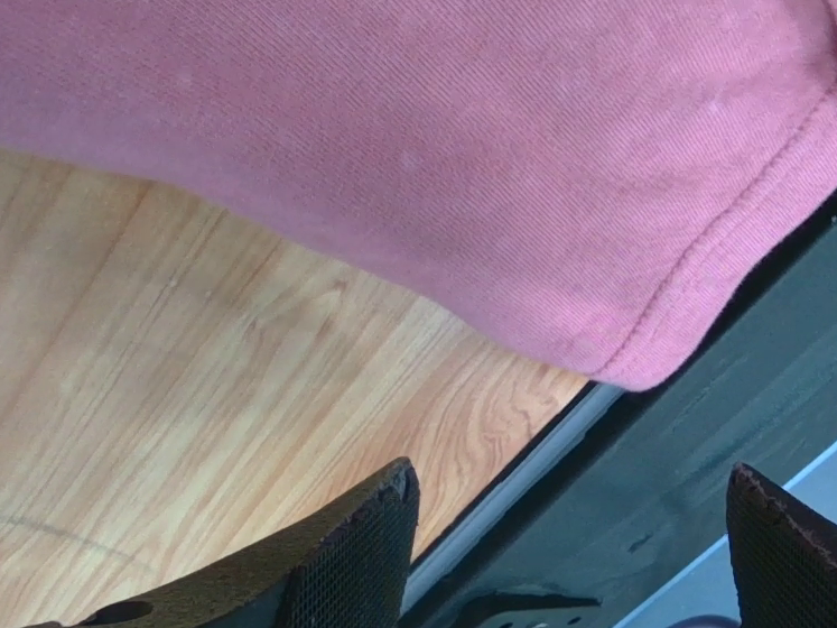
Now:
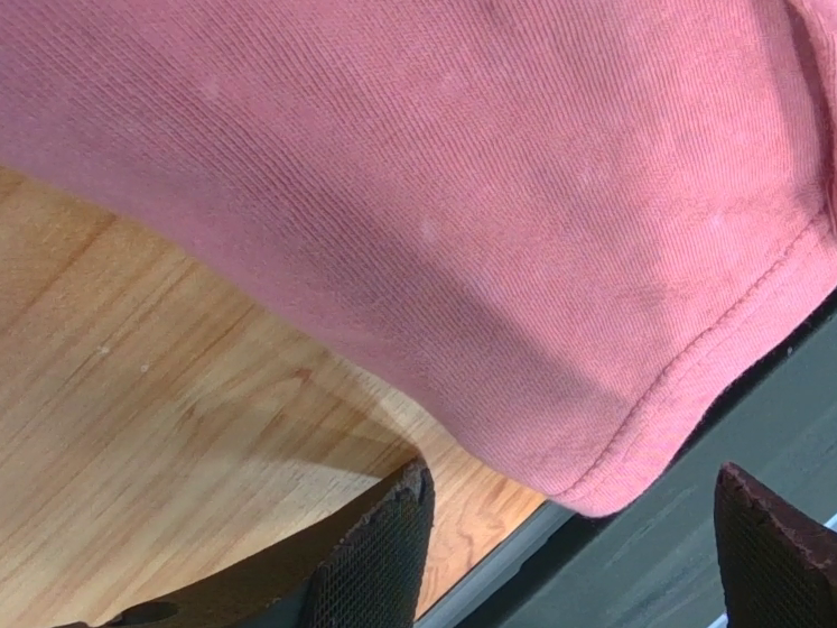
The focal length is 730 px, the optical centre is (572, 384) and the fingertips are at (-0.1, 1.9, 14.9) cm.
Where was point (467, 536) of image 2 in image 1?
[522, 411]
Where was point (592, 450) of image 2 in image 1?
[619, 333]
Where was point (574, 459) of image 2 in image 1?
[601, 342]
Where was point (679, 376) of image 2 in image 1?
[700, 258]
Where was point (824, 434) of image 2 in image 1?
out of view
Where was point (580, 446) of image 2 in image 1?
[606, 330]
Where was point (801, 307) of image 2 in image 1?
[827, 180]
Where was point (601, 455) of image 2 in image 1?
[628, 337]
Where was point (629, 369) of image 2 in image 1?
[645, 256]
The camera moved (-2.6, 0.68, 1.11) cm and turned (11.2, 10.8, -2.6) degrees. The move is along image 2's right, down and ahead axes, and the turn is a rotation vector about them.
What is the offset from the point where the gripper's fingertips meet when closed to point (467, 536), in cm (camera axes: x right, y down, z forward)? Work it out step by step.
In image 1: (522, 411)
Lens distortion: small
With the camera's turn undone = (522, 411) rotated by (-11.2, -10.8, 2.6) degrees = (372, 555)
Parallax in x = 372 - 467 = -95 px
Pixels from centre = 372 - 572 = -200 px
Depth = (focal length × move right - pixels from centre × move ahead) / parallax = (730 × (-2.6) - (-200) × 1.11) / (-95) = (-1898 - (-222)) / (-95) = -1676 / (-95) = 17.6 cm
Right of the camera = (x - centre x) × depth / focal length = (467 - 572) × 17.6 / 730 = -2.5 cm
Down from the camera = (y - centre y) × depth / focal length = (536 - 384) × 17.6 / 730 = 3.7 cm
From the fingertips = (right, down, depth) - fingertips = (-2.5, 3.7, 17.6) - (-0.1, 1.9, 14.9) = (-2.4, 1.8, 2.7) cm
Between the fingers? no
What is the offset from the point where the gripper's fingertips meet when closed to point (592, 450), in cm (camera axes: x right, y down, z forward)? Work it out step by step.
In image 1: (619, 333)
Lens distortion: small
With the camera's turn undone = (619, 333) rotated by (-11.2, -10.8, 2.6) degrees = (479, 476)
Parallax in x = 479 - 592 = -113 px
Pixels from centre = 479 - 572 = -93 px
Depth = (focal length × move right - pixels from centre × move ahead) / parallax = (730 × (-2.6) - (-93) × 1.11) / (-113) = (-1898 - (-103.23)) / (-113) = -1794.77 / (-113) = 15.9 cm
Right of the camera = (x - centre x) × depth / focal length = (592 - 572) × 15.9 / 730 = 0.4 cm
Down from the camera = (y - centre y) × depth / focal length = (450 - 384) × 15.9 / 730 = 1.4 cm
From the fingertips = (right, down, depth) - fingertips = (0.4, 1.4, 15.9) - (-0.1, 1.9, 14.9) = (0.5, -0.5, 1.0) cm
Between the fingers? maybe
